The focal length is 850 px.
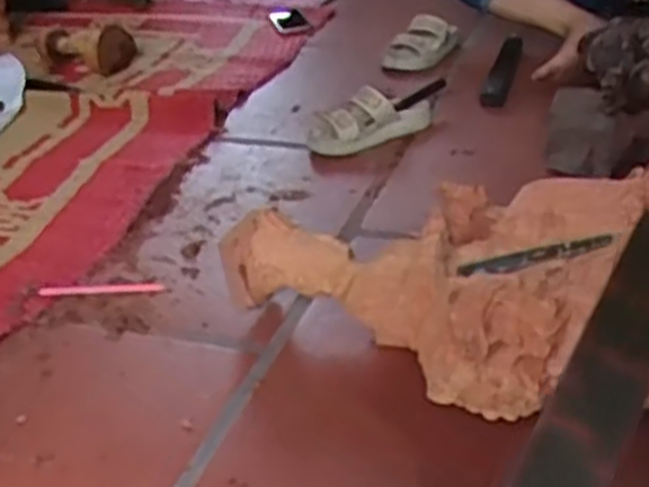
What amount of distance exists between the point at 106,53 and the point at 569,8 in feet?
3.10

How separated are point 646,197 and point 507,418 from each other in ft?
0.82

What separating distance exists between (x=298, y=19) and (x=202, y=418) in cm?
143.1

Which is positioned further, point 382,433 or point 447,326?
point 382,433

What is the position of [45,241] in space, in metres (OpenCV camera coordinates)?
(-0.376, -0.002, 1.159)

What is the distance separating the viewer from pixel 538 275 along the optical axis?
75.7 cm

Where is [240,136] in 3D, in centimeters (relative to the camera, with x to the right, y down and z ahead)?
(-14.5, -18.5, 147.7)

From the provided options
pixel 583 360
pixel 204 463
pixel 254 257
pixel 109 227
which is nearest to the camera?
pixel 583 360

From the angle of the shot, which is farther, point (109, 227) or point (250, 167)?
point (250, 167)

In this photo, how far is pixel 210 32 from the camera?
2026 millimetres

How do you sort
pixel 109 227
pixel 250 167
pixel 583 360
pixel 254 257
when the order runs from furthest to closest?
pixel 250 167 → pixel 109 227 → pixel 254 257 → pixel 583 360

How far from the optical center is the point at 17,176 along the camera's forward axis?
1.40 metres

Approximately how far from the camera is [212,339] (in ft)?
3.14

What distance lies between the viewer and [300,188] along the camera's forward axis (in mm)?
1284

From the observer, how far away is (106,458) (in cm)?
80.2

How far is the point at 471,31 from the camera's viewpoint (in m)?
1.77

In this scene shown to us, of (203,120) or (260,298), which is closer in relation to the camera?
(260,298)

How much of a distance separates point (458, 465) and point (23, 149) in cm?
104.0

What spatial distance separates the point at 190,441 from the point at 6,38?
5.288 ft

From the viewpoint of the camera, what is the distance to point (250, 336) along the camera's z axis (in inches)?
37.65

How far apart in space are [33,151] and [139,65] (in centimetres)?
52.4

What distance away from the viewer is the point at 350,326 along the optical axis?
0.92 meters

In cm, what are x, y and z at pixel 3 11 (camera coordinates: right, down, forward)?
(-77.4, -56.0, 208.0)
